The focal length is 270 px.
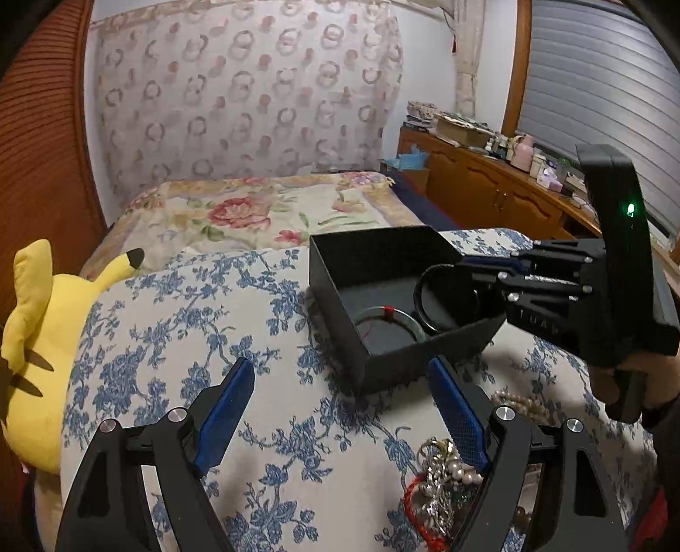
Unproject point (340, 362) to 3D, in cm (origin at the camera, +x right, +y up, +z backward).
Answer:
(0.0, -6.7, -20.0)

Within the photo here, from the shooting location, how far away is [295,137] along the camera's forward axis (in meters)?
1.813

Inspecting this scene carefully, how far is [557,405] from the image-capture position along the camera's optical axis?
165mm

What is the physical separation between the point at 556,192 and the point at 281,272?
157.5cm

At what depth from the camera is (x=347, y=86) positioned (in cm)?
165.7

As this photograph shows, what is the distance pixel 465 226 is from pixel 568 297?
1665 mm

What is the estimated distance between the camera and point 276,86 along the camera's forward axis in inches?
59.79

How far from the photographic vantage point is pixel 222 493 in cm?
11.1

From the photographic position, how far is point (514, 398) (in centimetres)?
17.3

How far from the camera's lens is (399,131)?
2045 millimetres

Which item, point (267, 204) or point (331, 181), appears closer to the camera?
point (267, 204)

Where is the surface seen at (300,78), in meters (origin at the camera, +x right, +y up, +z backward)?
(-0.280, 1.423, -1.528)

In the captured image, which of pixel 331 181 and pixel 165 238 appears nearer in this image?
pixel 165 238

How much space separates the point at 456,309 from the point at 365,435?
0.147 meters

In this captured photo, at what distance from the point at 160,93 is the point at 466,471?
2.189 metres

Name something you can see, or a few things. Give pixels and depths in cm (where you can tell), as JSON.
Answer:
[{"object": "floral cover", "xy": [255, 211], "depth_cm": 100.8}, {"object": "black open box", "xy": [338, 272]}, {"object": "yellow plush toy", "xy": [41, 333]}, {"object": "pale green jade bangle", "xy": [388, 318]}, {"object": "silver engraved bangle", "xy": [430, 298]}]

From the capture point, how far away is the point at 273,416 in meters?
0.160

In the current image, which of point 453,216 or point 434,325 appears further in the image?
point 453,216
